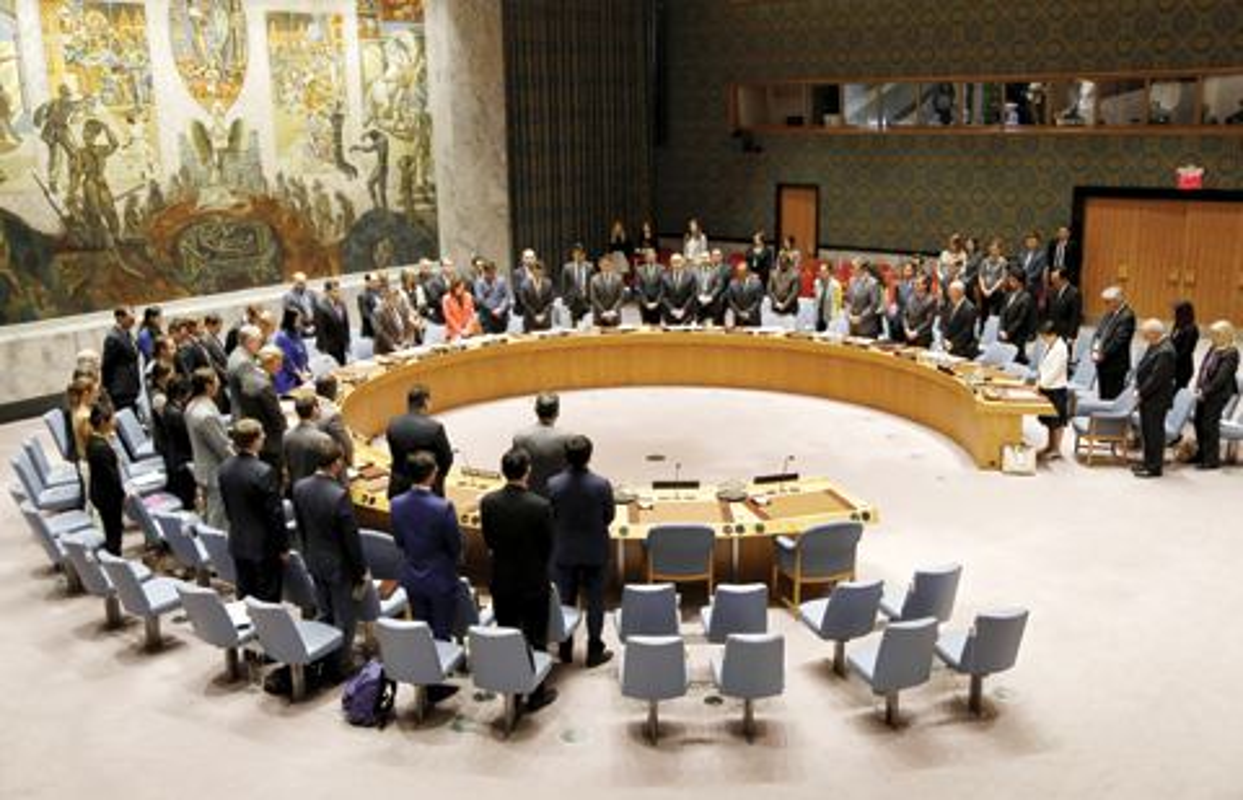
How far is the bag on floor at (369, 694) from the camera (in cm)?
577.0
